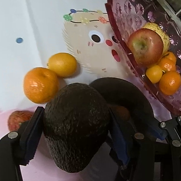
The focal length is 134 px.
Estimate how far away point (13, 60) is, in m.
0.16
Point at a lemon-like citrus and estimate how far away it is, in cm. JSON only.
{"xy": [62, 64], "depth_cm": 15.6}
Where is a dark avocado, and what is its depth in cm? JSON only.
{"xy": [76, 124], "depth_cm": 8.4}
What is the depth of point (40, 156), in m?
0.13
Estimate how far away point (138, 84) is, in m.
0.22
